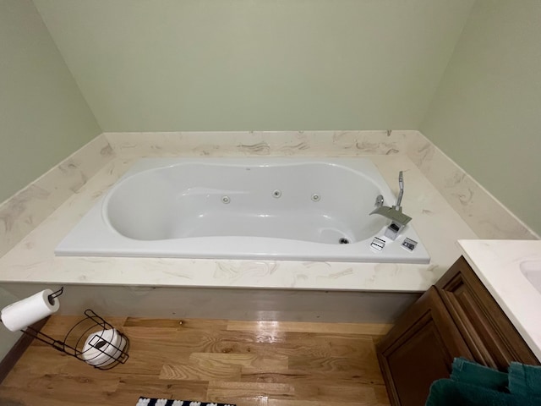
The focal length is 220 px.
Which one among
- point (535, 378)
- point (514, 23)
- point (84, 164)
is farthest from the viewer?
point (84, 164)

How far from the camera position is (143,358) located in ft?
3.32

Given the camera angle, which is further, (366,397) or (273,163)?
(273,163)

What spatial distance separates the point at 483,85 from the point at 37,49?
201 centimetres

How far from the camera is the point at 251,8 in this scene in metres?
1.03

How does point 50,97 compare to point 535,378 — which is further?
point 50,97

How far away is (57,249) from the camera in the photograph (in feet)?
3.02

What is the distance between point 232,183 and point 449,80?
1306 millimetres

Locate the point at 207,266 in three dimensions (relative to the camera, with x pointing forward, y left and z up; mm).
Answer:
(865, 245, -245)

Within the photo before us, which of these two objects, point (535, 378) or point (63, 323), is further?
point (63, 323)

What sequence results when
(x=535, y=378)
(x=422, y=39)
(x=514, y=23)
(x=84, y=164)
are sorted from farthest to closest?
(x=84, y=164), (x=422, y=39), (x=514, y=23), (x=535, y=378)

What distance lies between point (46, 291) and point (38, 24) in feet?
4.06

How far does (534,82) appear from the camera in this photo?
729 mm

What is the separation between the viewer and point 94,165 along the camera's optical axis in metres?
1.39

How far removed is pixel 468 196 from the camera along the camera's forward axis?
0.98m

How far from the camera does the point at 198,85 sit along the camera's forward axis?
49.4 inches

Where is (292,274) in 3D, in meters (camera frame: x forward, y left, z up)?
(0.83, -0.08, -0.27)

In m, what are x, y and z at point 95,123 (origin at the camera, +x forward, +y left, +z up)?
(1.40, 1.10, 0.50)

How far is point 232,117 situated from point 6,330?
148 cm

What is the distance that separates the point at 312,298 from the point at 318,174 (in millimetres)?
774

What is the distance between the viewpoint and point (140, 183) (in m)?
1.34

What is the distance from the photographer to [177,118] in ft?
4.53

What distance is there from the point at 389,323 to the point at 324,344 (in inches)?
12.7
